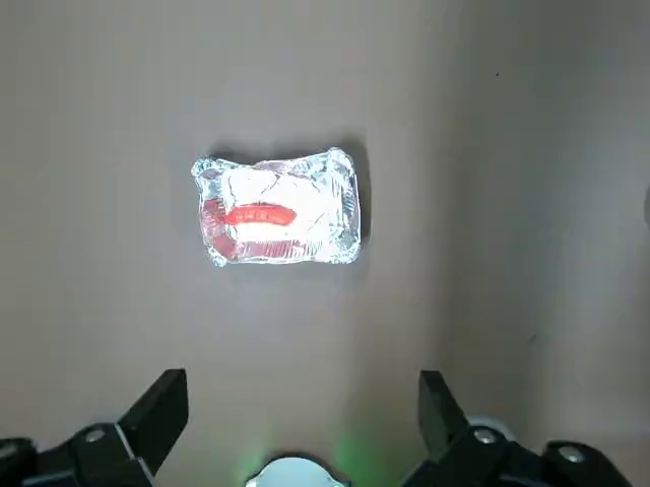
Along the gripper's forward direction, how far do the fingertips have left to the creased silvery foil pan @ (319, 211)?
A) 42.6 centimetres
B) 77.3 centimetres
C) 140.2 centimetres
A)
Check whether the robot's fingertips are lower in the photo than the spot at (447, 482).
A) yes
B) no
B)
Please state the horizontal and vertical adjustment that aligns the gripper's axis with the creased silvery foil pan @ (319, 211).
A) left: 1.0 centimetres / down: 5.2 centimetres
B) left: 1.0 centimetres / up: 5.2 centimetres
B)
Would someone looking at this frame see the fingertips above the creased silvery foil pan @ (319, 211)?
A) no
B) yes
A)
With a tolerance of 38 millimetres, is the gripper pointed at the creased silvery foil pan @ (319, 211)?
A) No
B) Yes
A)
